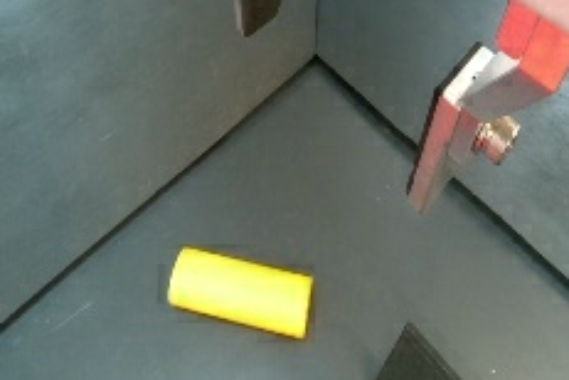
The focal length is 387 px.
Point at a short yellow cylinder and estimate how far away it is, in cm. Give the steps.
Pixel: (242, 295)
Endpoints: (170, 273), (309, 309)
Apparent span = √((309 - 170)² + (309 - 273)²) = 144 px
True span ≈ 10.2 cm
Depth = focal length × true span / apparent span = 387 × 10.2 / 144 = 27.4 cm
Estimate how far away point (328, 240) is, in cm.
31.8
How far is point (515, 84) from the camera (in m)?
0.093
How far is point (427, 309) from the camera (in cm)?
29.2
